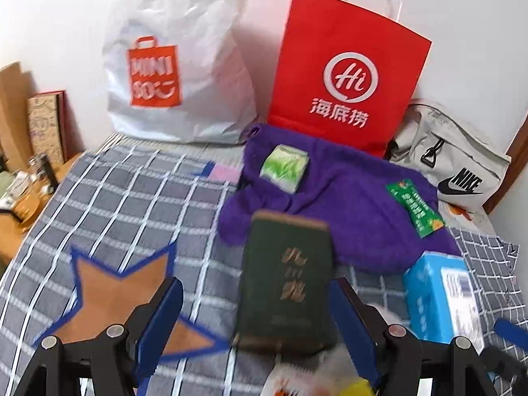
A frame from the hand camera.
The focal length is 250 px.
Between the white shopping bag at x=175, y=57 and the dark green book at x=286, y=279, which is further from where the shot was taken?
The white shopping bag sits farther back.
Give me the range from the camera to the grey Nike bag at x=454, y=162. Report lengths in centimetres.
36.3 cm, roughly.
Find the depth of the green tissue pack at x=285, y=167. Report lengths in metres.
Around 0.330 m.
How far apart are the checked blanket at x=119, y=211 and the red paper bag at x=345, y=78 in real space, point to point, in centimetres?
roughly 37.1 cm
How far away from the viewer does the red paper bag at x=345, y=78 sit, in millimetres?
The depth is 319 mm.
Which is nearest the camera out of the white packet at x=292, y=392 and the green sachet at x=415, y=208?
I'd say the white packet.
